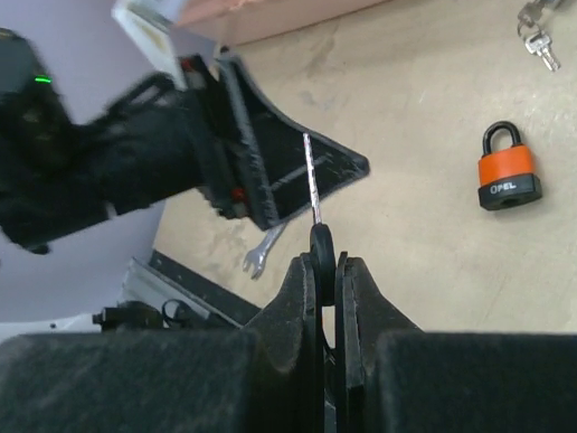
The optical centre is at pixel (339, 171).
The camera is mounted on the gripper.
(1) Identify the padlock and give its position relative to the camera as x, y, z in millimetres, using the axes x right, y down, z forward.
Solution: (130, 7, 370)
(2) Provide the 3D position vector of the key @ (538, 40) in the camera's frame, axes x right, y down, z forward, in millimetres.
Solution: (169, -110, 409)
